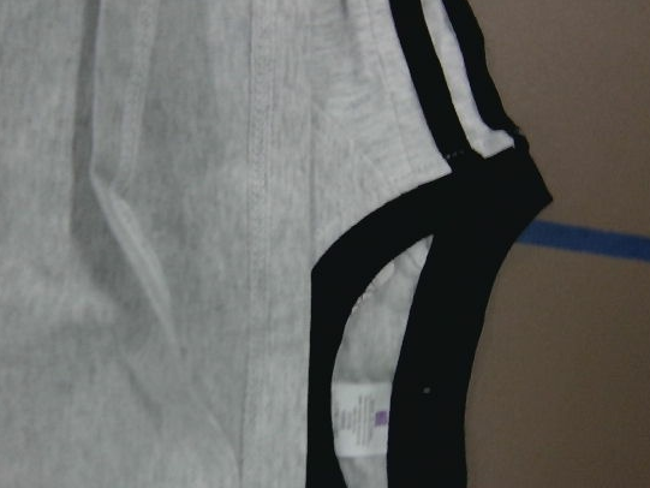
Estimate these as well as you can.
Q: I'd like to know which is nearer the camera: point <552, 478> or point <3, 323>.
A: Point <3, 323>
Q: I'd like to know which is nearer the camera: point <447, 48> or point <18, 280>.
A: Point <18, 280>
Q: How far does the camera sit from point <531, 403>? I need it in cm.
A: 20.9 cm
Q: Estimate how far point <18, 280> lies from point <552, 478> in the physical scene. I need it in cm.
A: 20.1 cm
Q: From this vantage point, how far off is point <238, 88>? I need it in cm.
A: 18.9 cm
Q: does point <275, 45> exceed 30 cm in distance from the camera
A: No
